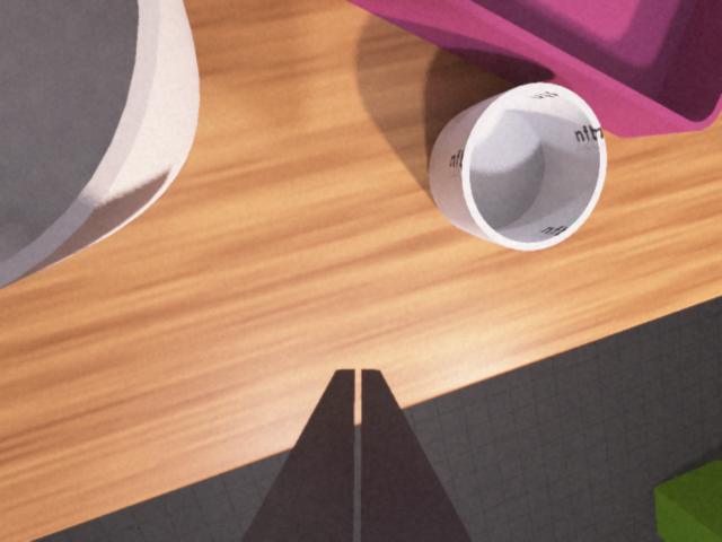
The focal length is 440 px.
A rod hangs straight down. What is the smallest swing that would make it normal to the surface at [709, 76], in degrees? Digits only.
90
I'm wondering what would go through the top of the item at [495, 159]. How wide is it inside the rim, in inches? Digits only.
1.7
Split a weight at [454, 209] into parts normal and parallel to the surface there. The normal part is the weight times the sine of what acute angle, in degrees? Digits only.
3
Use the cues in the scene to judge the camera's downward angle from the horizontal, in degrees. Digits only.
72
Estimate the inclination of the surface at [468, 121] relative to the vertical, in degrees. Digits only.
2
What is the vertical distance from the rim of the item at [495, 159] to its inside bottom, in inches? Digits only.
1.0
